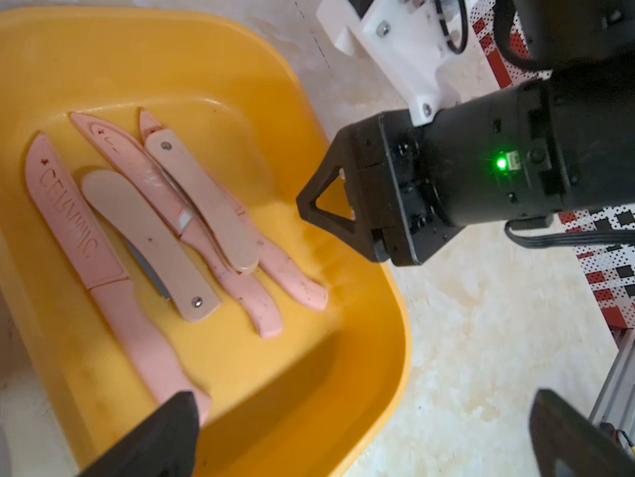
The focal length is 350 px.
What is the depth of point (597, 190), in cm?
12.7
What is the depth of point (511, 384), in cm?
35.9
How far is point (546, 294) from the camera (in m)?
0.45
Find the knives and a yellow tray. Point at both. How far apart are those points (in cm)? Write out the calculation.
Knives: pixel (162, 229), depth: about 20.9 cm
Yellow tray: pixel (131, 19), depth: about 18.3 cm
Offset across the image: about 10.5 cm
Depth offset = 20.9 - 18.3 = 2.6 cm
Straight-line distance = sqrt(offset across the image^2 + depth offset^2) = sqrt(10.5^2 + 2.6^2) = 10.8 cm
